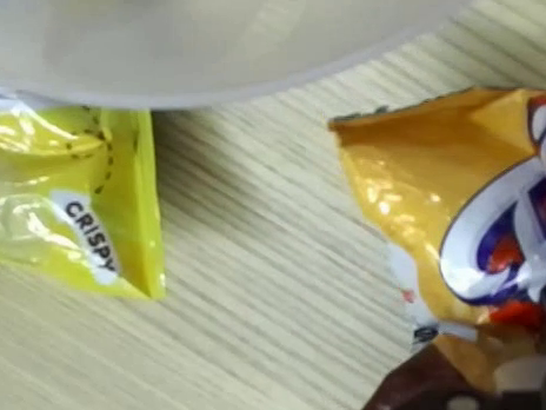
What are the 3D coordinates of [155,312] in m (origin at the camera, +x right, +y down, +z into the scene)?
(-0.034, 0.032, 0.265)

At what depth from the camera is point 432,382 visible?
15.2 centimetres

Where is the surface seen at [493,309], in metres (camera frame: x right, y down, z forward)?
(0.040, 0.019, 0.151)

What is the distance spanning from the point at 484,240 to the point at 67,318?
0.534 feet

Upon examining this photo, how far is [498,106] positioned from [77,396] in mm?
182

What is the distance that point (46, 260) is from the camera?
227mm

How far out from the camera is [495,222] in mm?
150

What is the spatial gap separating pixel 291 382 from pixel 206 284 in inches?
1.49

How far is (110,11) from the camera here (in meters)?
0.18

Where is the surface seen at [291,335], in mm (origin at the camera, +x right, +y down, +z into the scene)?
(6, 38, 251)

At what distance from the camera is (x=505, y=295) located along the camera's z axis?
149 millimetres

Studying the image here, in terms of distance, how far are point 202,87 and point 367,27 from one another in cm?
3.0

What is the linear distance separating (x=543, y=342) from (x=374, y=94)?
9.2cm

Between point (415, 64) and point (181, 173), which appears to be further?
point (181, 173)

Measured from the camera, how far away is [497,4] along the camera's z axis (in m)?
0.20

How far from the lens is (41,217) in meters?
0.22

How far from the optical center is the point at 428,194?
0.507 ft

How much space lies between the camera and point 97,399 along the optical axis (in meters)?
0.28

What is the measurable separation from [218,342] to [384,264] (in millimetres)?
59
